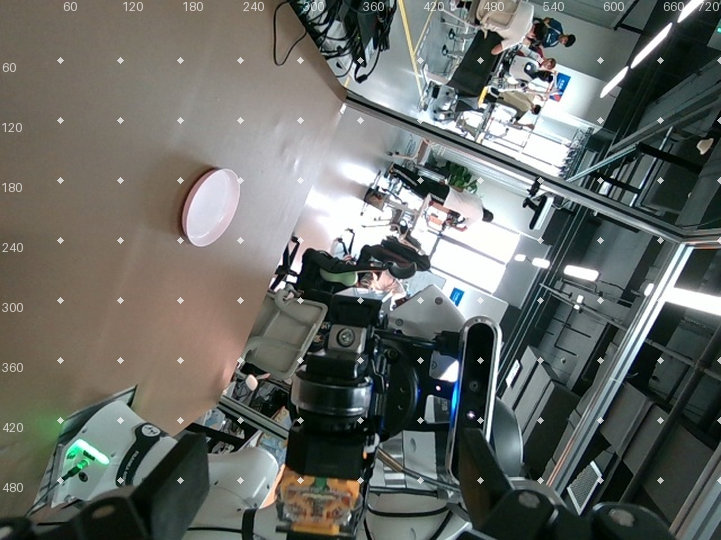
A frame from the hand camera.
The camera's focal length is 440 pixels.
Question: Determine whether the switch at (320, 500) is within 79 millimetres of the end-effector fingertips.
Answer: no

